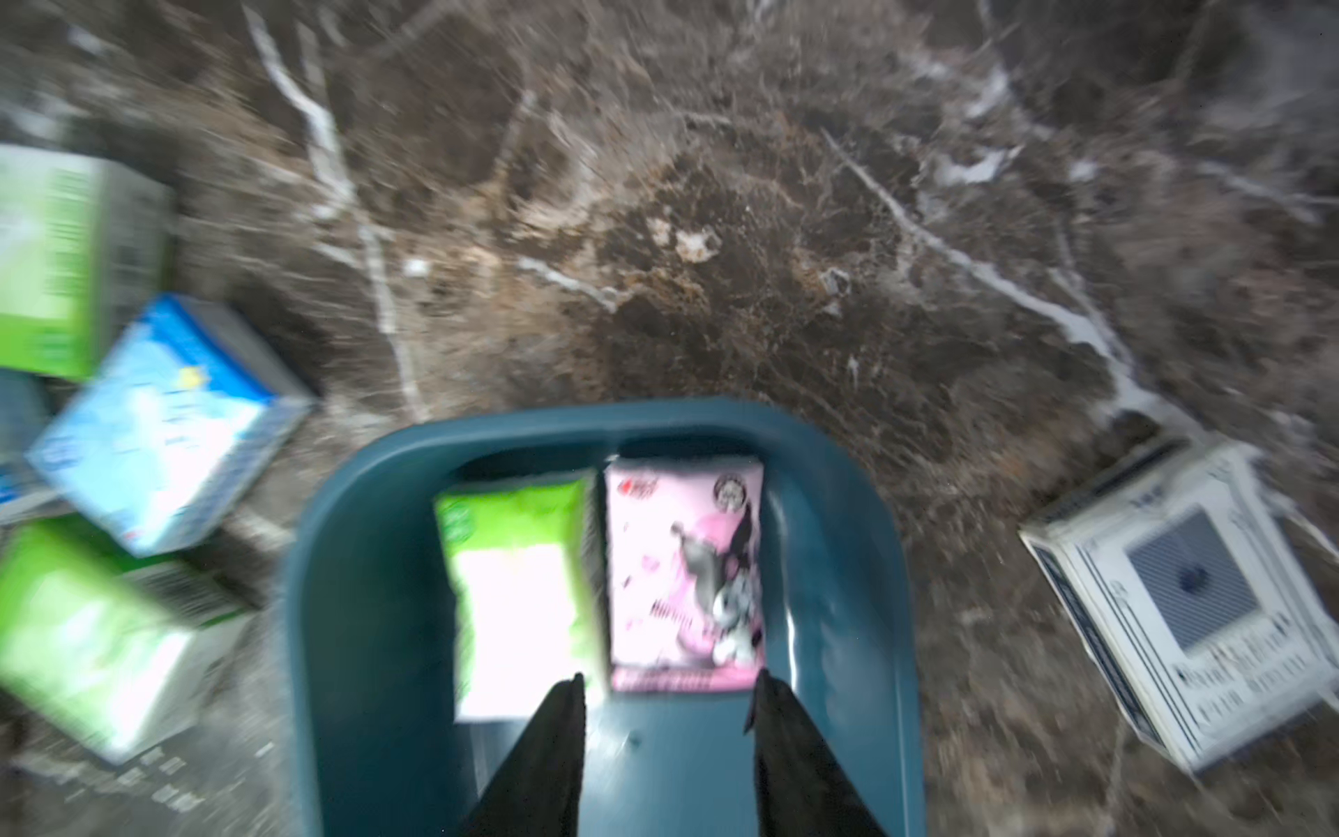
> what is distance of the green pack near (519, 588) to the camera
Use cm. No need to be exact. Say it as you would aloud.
Fifteen centimetres
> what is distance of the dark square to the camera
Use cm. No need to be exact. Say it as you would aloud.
Sixteen centimetres
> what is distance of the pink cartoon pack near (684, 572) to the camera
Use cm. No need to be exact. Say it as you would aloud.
Fifteen centimetres
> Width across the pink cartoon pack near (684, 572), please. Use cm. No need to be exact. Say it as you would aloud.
Five centimetres
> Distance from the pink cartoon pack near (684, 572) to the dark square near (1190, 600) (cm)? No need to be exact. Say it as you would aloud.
Seventeen centimetres
